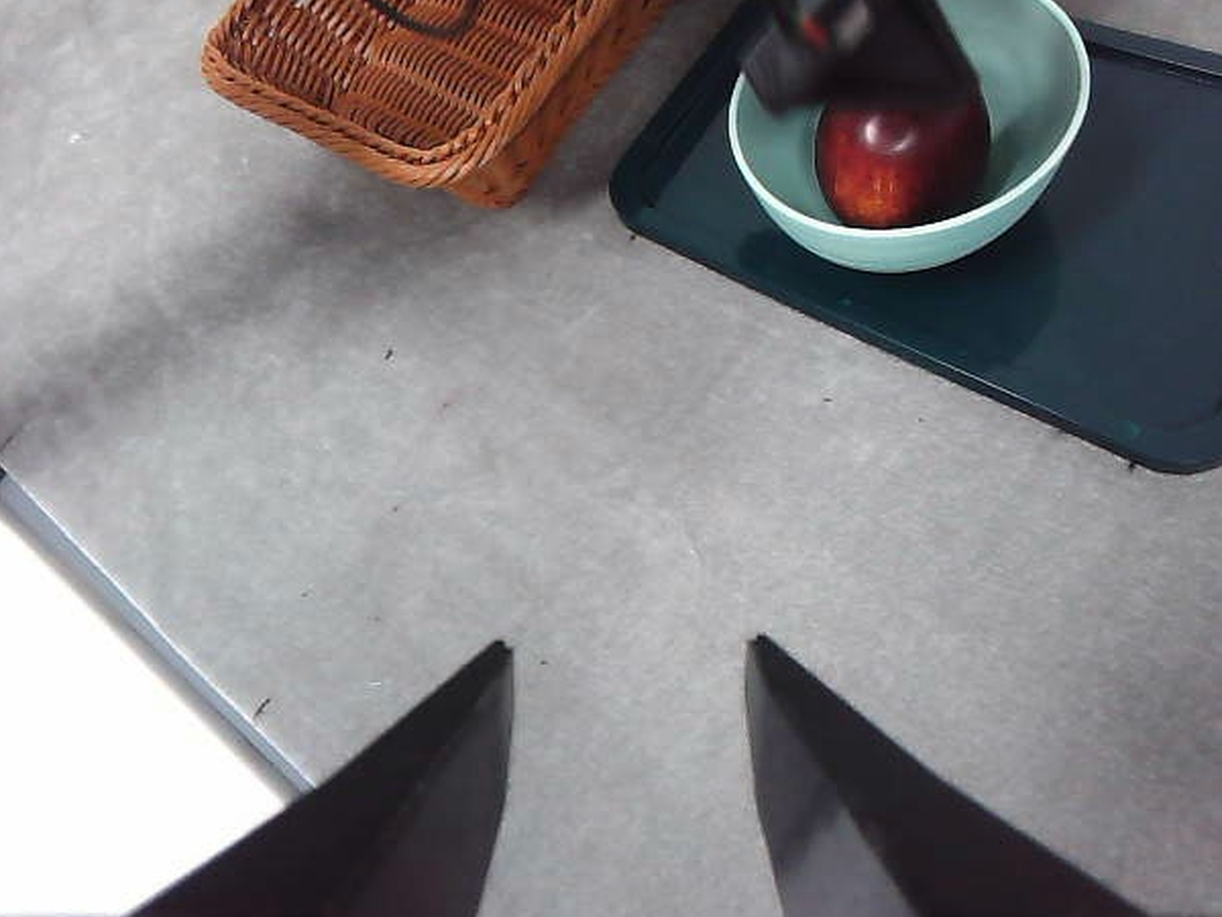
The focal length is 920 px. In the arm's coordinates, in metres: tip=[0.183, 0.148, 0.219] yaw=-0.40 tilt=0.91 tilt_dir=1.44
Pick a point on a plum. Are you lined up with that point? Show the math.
Plum: at (899, 157)
Where the gripper would land if it went straight down: (828, 830)
Gap right in the picture ≈ 0.053 m
Gap up in the picture ≈ 0.207 m
Picture right, in the arm's axes = (cos(yaw), sin(yaw)) = (cos(-0.40), sin(-0.40)) = (0.921, -0.389)
Picture up, in the arm's axes = (-sin(yaw), cos(yaw)) = (0.389, 0.921)
Move = gap right · picture right + gap up · picture up = 0.053 · (0.921, -0.389) + 0.207 · (0.389, 0.921) = (0.129, 0.170) m
Goal = tip + move = (0.183, 0.148) + (0.129, 0.170) = (0.312, 0.318) m
Distance to move = √(0.129² + 0.170²) = 0.213 m
Lined up (within 0.02 m)? 0.213 ≥ 0.02, so no
